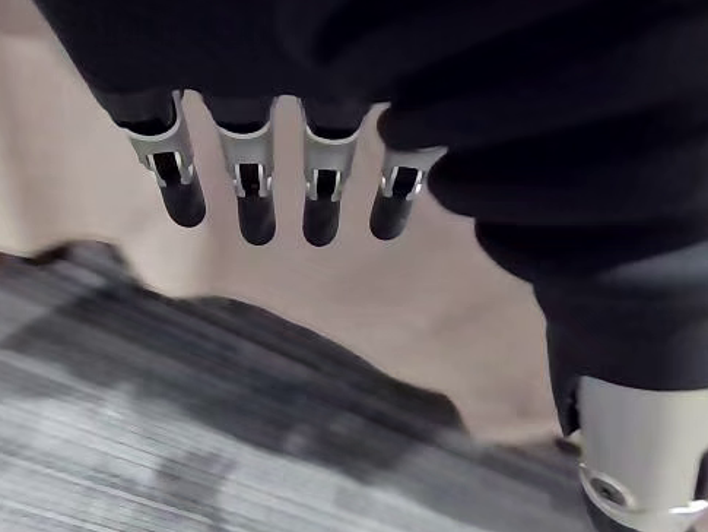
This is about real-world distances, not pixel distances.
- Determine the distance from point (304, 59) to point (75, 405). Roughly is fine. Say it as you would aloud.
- Five hundred twenty-five millimetres.
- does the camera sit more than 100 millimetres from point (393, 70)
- No.
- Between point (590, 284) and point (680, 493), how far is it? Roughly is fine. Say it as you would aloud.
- Fifty-six millimetres.
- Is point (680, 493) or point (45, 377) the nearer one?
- Point (680, 493).
